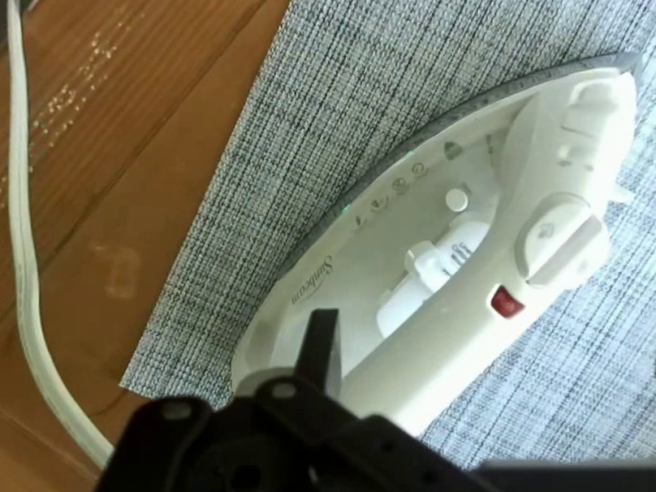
Determine whether point <277, 298> is located at a distance greater than 70 cm from the camera.
1. No 2. Yes
1.
Depth of point <485, 32> from the viewer?
1. 29.4 cm 2. 56.4 cm
1.
Judging from the image, how far is point <498, 129> from point <485, 32>?
1. 6.2 cm 2. 12.0 cm
1.
Tell me how far into the scene point <134, 239> sits, measured from the camera.
1. 33.2 cm 2. 15.6 cm 3. 70.9 cm
1.
